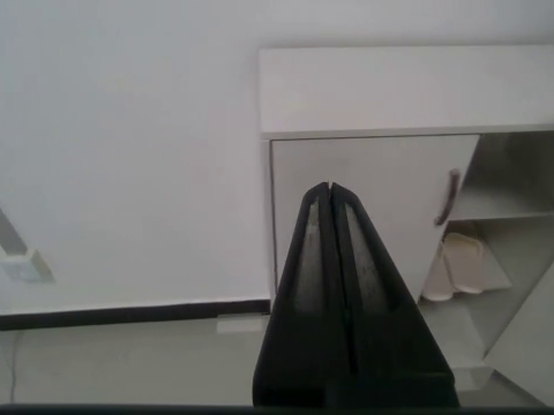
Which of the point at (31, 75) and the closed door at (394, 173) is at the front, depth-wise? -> The closed door at (394, 173).
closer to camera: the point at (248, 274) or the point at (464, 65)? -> The point at (464, 65).
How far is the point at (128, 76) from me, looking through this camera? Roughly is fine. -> Approx. 60 cm.
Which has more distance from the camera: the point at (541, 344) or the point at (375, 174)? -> The point at (541, 344).
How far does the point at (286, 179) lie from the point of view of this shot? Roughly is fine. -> Approx. 40 cm.
